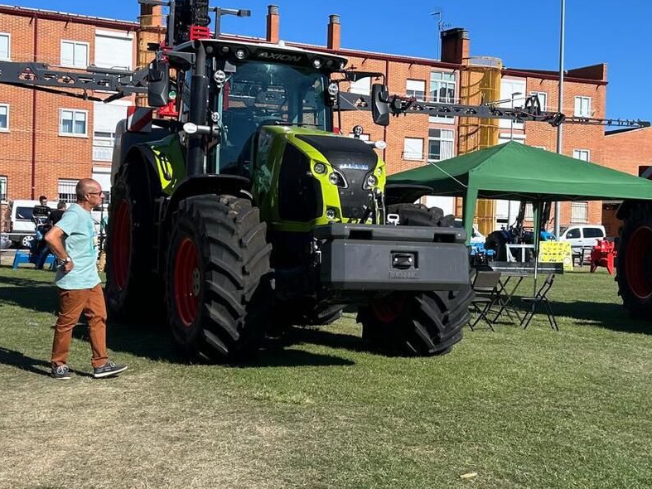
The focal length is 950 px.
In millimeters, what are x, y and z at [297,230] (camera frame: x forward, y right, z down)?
(7645, -225, -110)

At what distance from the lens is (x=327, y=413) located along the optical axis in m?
6.14

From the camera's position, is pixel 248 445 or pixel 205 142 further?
pixel 205 142

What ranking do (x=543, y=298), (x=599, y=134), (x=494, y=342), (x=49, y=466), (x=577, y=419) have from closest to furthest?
(x=49, y=466) → (x=577, y=419) → (x=494, y=342) → (x=543, y=298) → (x=599, y=134)

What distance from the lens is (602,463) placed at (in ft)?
16.6

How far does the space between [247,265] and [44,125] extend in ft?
110

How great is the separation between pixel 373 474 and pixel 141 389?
2576 millimetres

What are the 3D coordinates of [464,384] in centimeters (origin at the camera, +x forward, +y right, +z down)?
(731, 107, 107)

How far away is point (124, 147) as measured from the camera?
37.1ft

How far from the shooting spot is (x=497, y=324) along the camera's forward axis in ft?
38.8

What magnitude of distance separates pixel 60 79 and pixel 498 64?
2995 cm

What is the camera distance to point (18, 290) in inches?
591

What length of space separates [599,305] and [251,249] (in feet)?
31.7

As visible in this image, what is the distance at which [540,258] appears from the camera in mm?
12476

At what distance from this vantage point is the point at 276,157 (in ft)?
26.1

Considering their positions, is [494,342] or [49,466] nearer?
[49,466]

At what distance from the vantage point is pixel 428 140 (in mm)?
46287

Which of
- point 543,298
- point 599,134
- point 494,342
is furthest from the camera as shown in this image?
point 599,134

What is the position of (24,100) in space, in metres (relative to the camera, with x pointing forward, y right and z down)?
(38.16, -12.02, -5.73)

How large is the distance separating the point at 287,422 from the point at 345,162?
261 cm

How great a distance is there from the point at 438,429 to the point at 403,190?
3.76 meters

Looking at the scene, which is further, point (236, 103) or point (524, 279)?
point (524, 279)

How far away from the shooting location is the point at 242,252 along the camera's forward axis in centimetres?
727
